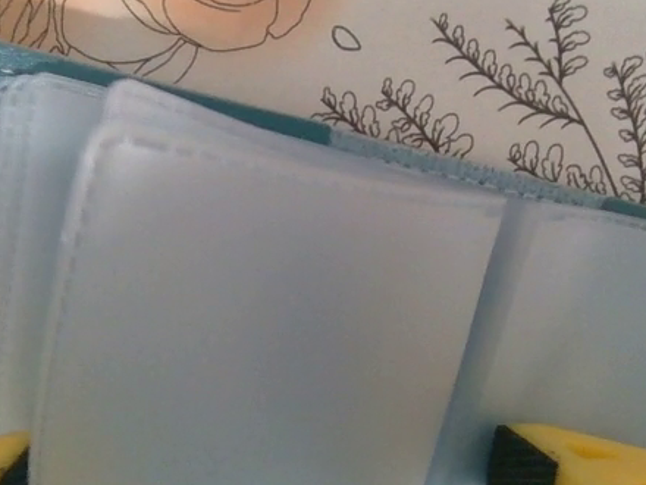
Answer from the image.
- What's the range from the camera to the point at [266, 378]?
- approx. 82 millimetres
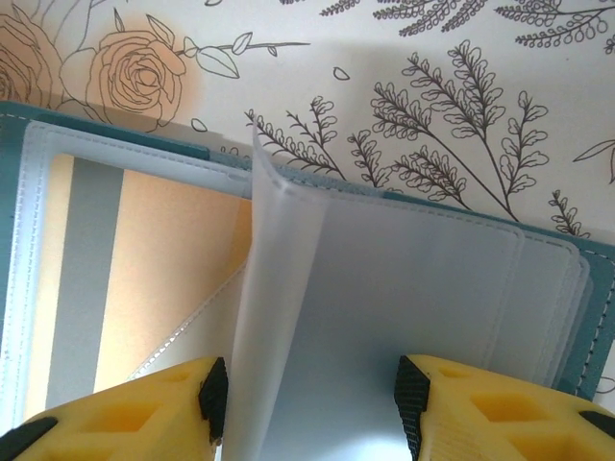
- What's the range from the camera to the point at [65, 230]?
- approx. 91 millimetres
